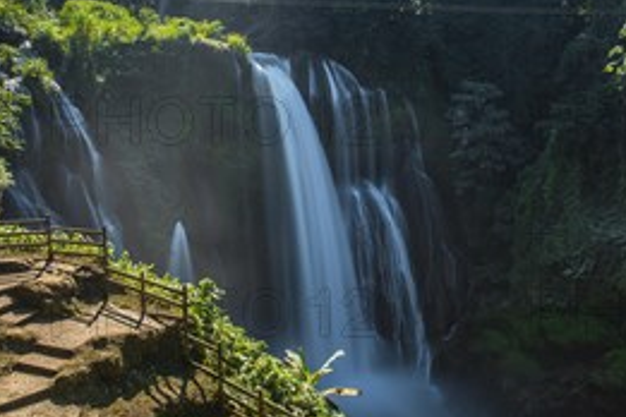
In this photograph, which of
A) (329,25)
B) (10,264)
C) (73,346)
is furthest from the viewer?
(329,25)

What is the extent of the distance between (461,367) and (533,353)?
2668mm

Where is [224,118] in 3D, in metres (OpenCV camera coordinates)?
(-3.10, -3.14, 24.13)

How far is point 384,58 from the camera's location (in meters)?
30.1

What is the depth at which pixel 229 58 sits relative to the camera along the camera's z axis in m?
24.4

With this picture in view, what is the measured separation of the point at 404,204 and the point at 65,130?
1249cm

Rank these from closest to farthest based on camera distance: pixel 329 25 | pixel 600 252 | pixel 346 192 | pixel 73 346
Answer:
pixel 73 346, pixel 600 252, pixel 346 192, pixel 329 25

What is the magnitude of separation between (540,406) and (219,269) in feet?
35.1

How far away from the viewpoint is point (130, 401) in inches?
351

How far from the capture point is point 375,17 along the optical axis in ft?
99.8

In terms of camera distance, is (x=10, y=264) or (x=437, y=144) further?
(x=437, y=144)

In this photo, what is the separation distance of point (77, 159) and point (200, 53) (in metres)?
5.96

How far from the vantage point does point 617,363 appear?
19171mm

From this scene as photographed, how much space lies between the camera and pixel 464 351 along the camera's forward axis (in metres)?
24.2

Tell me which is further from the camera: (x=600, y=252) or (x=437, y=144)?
(x=437, y=144)

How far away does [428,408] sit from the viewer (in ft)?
74.1

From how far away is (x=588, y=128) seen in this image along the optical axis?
2421 centimetres

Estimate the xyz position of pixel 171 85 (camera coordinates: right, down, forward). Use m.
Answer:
(-4.90, -4.28, 23.84)

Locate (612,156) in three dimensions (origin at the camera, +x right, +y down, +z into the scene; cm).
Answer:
(992, -174, 2364)

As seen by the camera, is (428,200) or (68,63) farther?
(428,200)

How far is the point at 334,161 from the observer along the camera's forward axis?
25.9m

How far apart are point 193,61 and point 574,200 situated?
1369cm

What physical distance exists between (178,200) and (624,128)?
14974mm
